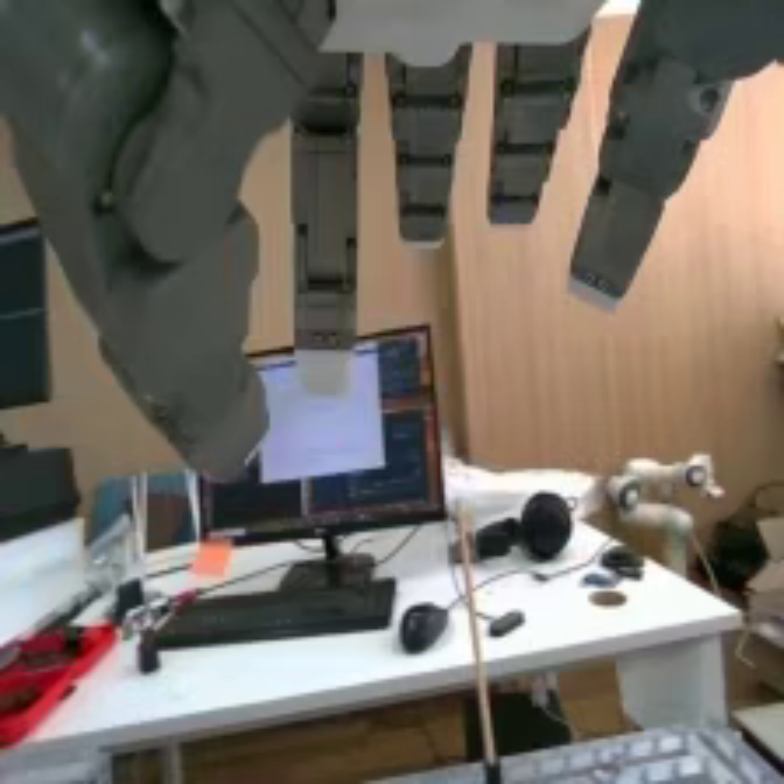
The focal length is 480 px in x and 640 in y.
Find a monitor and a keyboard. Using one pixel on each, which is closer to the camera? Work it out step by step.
Monitor: at (407, 488), depth: about 101.0 cm
Keyboard: at (348, 607), depth: about 84.4 cm
Depths: 84.4 < 101.0
Answer: keyboard
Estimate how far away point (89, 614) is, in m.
1.014
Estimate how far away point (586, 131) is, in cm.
259.4
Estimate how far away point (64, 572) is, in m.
1.159
